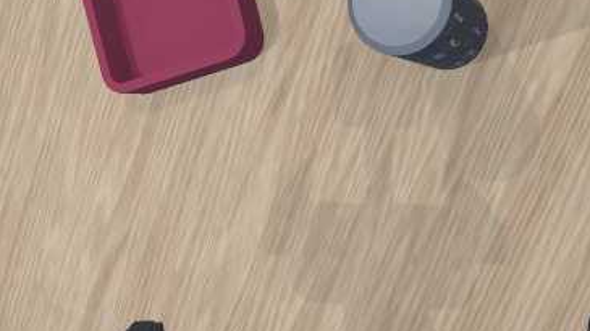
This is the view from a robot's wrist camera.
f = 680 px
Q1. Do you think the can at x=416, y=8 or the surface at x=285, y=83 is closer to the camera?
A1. It's the can at x=416, y=8.

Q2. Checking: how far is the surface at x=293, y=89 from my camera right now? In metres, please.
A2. Roughly 0.502 m from the viewpoint.

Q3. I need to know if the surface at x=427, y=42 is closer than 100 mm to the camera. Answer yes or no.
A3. No

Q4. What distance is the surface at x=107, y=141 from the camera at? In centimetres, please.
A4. About 57.1 cm.

